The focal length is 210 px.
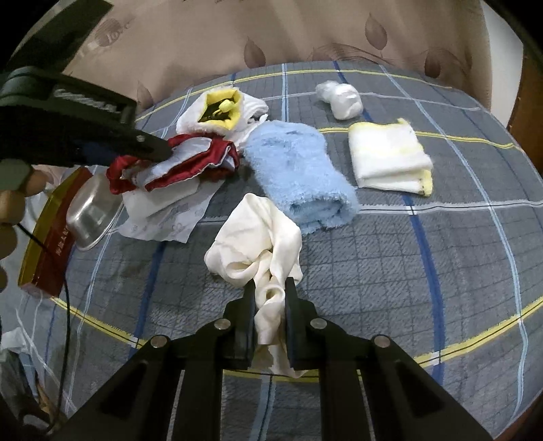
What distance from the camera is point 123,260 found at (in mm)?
167

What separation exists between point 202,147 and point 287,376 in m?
0.170

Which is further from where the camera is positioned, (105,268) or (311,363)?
(105,268)

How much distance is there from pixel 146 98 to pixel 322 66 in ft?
1.368

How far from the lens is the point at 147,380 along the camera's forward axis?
0.044 metres

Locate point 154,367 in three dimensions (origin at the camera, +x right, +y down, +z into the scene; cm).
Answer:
(-3.9, 4.6, 5.0)

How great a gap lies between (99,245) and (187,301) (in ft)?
0.546

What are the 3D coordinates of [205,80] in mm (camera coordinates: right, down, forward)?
(-147, -336, 365)

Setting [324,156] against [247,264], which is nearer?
[247,264]

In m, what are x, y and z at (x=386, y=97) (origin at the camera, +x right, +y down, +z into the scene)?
(0.174, -0.200, 0.233)

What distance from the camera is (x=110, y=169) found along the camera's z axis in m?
0.124

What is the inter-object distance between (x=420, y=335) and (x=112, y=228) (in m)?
0.310

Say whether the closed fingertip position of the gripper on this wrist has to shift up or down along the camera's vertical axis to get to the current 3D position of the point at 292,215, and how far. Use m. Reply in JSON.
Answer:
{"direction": "up", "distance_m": 0.045}

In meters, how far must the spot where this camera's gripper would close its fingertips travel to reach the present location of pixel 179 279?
0.071

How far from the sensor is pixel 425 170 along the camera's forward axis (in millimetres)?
128

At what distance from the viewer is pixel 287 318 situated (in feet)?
0.276

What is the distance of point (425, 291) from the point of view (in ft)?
0.335

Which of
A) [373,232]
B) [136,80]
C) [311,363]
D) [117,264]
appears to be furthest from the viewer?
[136,80]

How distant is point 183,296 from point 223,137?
143mm

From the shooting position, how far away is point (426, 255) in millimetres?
114

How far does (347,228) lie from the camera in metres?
0.139

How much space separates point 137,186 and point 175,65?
387 millimetres

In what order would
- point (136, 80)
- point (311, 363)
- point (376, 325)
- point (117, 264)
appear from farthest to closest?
point (136, 80) > point (117, 264) > point (376, 325) > point (311, 363)

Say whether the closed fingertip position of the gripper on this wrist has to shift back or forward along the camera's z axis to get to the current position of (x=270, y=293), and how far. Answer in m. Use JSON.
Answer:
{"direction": "back", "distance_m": 0.029}

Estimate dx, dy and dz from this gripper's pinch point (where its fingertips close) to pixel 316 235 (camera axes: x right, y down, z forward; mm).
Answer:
(31, -33, 13)

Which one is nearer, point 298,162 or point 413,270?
point 413,270

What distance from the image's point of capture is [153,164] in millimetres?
139
